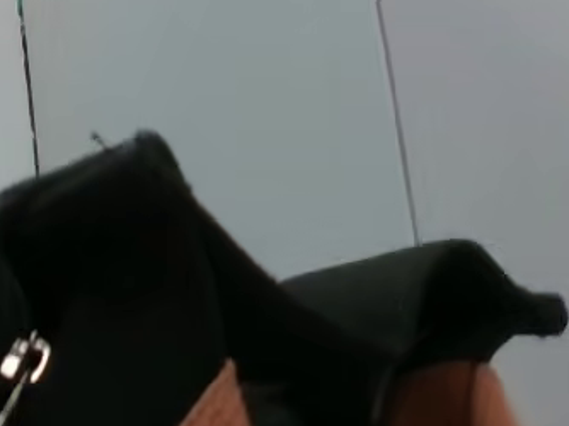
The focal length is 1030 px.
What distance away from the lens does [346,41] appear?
68.5 centimetres

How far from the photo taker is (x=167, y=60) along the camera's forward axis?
2.680 feet

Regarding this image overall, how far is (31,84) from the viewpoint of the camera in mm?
953

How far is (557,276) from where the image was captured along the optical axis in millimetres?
580

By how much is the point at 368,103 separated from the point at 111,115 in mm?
285

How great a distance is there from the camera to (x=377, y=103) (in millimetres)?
666

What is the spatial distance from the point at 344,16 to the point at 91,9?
0.295 m

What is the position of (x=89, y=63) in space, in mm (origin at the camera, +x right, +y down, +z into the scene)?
(-170, -130, 894)

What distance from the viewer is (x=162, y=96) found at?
821 millimetres

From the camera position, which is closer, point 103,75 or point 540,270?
point 540,270

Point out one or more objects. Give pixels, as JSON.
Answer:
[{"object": "zipper", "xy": [7, 399]}]

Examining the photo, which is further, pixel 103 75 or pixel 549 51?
pixel 103 75

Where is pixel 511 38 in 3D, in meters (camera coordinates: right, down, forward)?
(0.132, -0.101, 0.605)

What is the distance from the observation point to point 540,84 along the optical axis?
592 mm

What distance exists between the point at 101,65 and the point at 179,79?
0.109 metres

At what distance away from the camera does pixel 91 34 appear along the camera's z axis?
891 mm

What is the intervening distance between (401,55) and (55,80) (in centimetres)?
39.2
